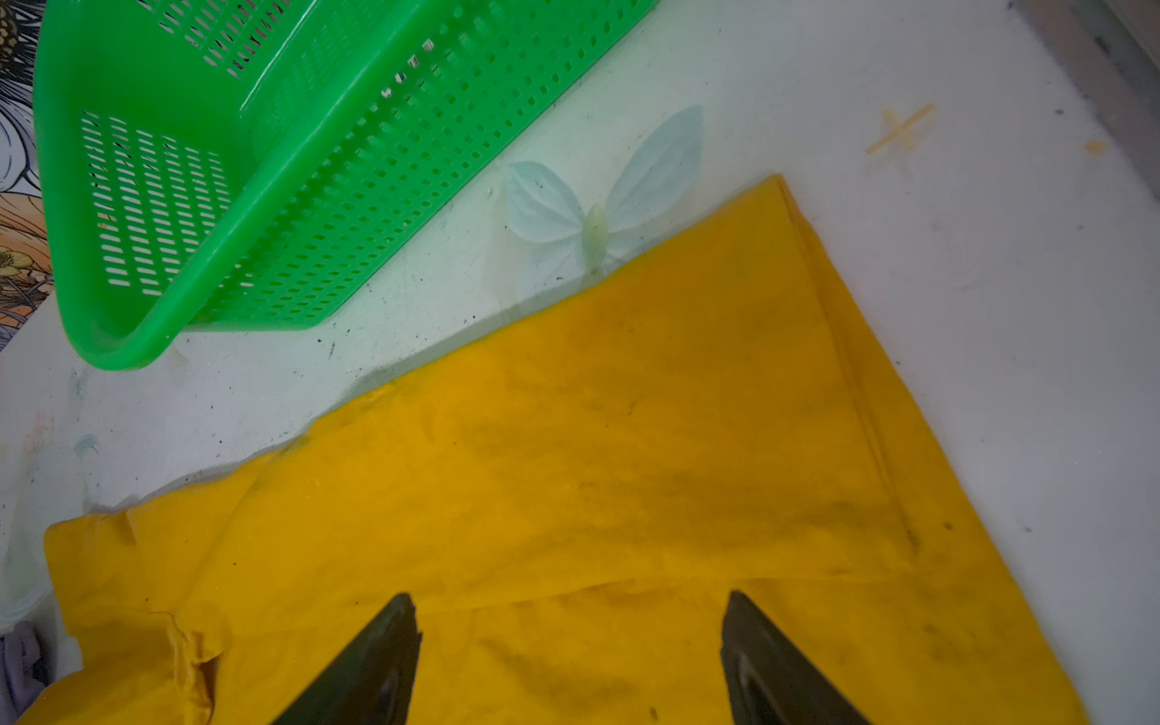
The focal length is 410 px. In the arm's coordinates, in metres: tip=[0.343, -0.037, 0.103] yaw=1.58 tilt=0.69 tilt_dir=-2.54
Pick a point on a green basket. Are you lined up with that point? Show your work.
Green basket: at (260, 137)
Where the gripper would land, going straight down: (648, 529)
Gap right in the picture ≈ -0.293 m
Gap up in the picture ≈ 0.245 m
Picture right, in the arm's axes = (cos(yaw), sin(yaw)) = (cos(1.58), sin(1.58)) = (-0.009, 1.000)
Picture up, in the arm's axes = (-sin(yaw), cos(yaw)) = (-1.000, -0.009)
Move = gap right * picture right + gap up * picture up = -0.293 * (-0.009, 1.000) + 0.245 * (-1.000, -0.009) = (-0.242, -0.295) m
Goal = tip + move = (0.343, -0.037) + (-0.242, -0.295) = (0.101, -0.332) m
Length of the move = sqrt((-0.242)^2 + (-0.295)^2) = 0.382 m
Lined up (within 0.02 m)? 0.382 >= 0.02, so no
